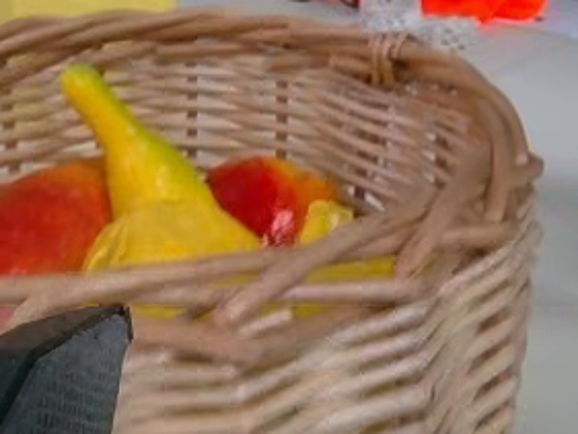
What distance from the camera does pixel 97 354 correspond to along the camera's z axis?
0.308ft

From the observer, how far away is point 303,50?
0.921ft

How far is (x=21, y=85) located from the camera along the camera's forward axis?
0.274 meters

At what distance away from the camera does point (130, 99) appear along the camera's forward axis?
29.4cm

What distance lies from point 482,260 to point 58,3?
32.9 cm

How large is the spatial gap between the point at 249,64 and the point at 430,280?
161 mm

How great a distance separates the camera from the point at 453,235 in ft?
0.494

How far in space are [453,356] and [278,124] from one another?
15.2 centimetres

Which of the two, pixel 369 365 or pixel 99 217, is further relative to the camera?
pixel 99 217

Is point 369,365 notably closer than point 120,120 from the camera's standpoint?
Yes

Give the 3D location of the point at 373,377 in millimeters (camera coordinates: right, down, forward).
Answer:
(15, 29, 145)

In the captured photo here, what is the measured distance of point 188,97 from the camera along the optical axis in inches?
11.64

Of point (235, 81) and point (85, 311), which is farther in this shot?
point (235, 81)

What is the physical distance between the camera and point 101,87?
252 mm

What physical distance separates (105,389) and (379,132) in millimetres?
184

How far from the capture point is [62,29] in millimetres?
276

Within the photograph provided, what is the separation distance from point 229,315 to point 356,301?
24 mm

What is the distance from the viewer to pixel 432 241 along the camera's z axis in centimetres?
14.6

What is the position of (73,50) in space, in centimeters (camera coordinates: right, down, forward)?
(-7.3, -5.6, 28.3)

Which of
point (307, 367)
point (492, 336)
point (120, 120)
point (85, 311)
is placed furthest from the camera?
point (120, 120)

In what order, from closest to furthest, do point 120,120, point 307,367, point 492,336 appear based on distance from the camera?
point 307,367, point 492,336, point 120,120

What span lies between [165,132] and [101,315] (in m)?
0.206

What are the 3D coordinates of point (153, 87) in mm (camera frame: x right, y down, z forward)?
(-48, -45, 294)
